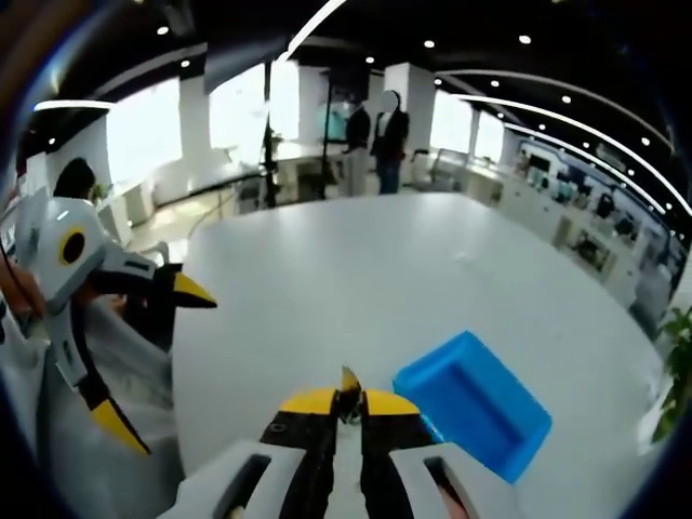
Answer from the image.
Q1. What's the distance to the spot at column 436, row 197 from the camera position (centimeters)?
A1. Roughly 88.9 centimeters from the viewpoint.

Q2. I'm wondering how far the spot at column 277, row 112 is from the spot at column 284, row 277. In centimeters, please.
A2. It comes to 392.9 centimeters.

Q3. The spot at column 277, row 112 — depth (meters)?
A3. Around 2.999 meters.

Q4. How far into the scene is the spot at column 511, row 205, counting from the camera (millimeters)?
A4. 1900 millimeters from the camera.

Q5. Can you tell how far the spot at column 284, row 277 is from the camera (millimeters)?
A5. Approximately 398 millimeters.

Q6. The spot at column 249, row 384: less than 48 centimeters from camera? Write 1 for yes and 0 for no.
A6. 1

